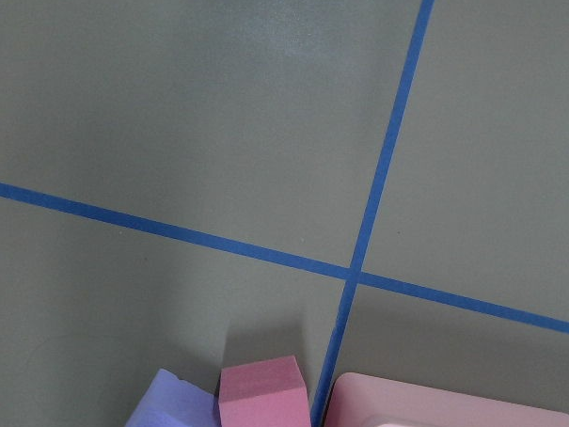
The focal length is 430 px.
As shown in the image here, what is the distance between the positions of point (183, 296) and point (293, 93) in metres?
0.180

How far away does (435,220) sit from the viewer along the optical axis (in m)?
0.361

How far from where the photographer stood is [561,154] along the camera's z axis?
37.2 cm

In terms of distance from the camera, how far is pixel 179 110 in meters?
0.328

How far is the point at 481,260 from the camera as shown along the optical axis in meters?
0.368

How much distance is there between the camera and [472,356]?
0.373 meters

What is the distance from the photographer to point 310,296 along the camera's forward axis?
0.351 m

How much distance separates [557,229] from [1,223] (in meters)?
0.448

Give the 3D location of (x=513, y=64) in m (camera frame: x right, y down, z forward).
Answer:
(0.191, -0.124, 0.360)

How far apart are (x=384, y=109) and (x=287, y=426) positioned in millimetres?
246

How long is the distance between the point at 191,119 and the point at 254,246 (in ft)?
0.357

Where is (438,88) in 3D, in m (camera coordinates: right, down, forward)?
(0.125, -0.101, 0.353)

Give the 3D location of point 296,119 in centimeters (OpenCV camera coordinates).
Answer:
(1.0, -7.3, 34.0)

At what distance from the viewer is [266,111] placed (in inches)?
13.23

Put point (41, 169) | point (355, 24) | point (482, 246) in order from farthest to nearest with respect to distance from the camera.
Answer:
point (482, 246) > point (355, 24) > point (41, 169)

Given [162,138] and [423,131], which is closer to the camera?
[162,138]

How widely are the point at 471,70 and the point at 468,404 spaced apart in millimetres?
270

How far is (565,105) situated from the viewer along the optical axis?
1.211ft

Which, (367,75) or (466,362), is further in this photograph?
(466,362)

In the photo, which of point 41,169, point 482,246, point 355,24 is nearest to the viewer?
point 41,169

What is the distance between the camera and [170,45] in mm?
324

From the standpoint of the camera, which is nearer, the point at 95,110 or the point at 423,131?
the point at 95,110

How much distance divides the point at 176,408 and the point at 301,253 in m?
0.143
